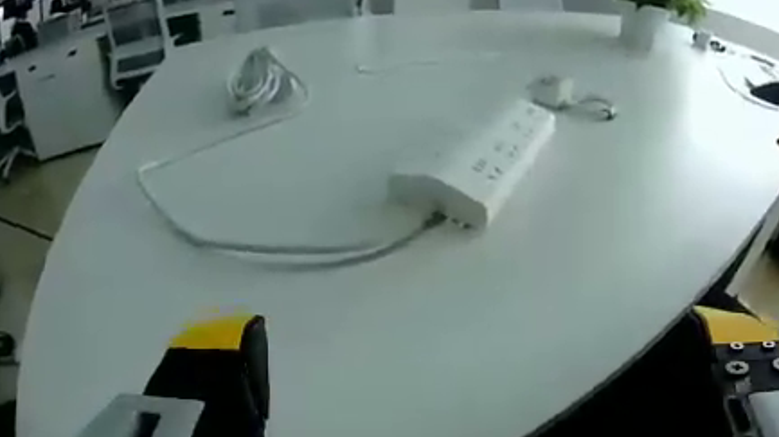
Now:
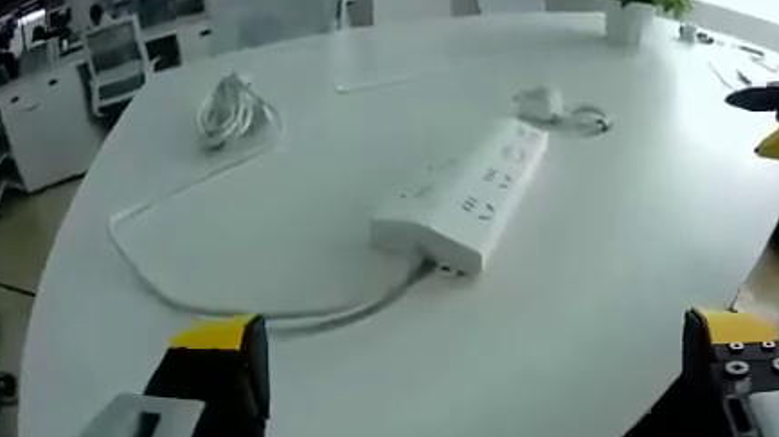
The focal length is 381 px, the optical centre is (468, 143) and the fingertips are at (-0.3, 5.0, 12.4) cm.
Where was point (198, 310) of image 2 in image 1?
[223, 246]
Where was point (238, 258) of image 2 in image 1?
[263, 204]
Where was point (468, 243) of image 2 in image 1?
[477, 198]
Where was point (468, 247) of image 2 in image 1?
[476, 201]
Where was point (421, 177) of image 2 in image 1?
[437, 141]
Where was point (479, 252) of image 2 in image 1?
[485, 207]
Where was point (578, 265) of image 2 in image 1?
[577, 228]
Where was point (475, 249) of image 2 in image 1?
[483, 203]
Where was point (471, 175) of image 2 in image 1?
[482, 142]
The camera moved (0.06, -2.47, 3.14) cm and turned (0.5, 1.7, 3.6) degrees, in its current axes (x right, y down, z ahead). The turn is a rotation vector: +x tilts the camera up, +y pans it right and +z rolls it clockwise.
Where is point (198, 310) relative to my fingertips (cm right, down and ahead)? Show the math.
In image 1: (223, 246)
Lens distortion: too large to triangulate
Depth by eye ≈ 19.9 cm
Right of the camera ≈ -19.0 cm
Down from the camera ≈ 11.7 cm
From the fingertips = (right, down, depth) − fingertips = (-19.0, 11.7, 19.9) − (-0.3, 5.0, 12.4) = (-18.7, 6.7, 7.5) cm
Between the fingers? no
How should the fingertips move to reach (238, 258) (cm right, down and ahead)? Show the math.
In image 1: (263, 204)
Lens distortion: too large to triangulate
Depth by eye ≈ 25.3 cm
Right of the camera ≈ -18.3 cm
Down from the camera ≈ 9.1 cm
From the fingertips = (right, down, depth) − fingertips = (-18.3, 9.1, 25.3) − (-0.3, 5.0, 12.4) = (-18.0, 4.1, 12.9) cm
Between the fingers? no
